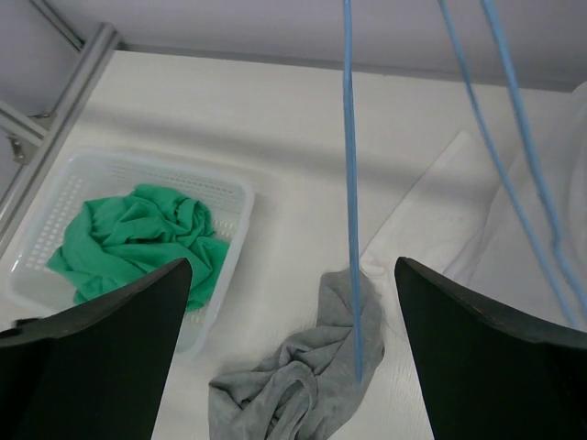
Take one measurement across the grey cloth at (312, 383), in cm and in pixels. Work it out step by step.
True size ≈ 12.7 cm
Endpoints: (279, 348), (346, 420)
Size in the image = √((346 - 279)² + (420 - 348)²) = 98 px
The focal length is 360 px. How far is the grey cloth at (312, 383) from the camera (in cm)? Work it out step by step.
Distance = focal length × true size / size in the image = 360 × 12.7 / 98 = 46.7 cm
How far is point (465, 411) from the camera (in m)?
0.091
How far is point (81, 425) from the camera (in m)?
0.077
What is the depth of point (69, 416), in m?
0.073
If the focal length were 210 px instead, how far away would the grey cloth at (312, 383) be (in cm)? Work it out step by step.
Distance = focal length × true size / size in the image = 210 × 12.7 / 98 = 27.2 cm
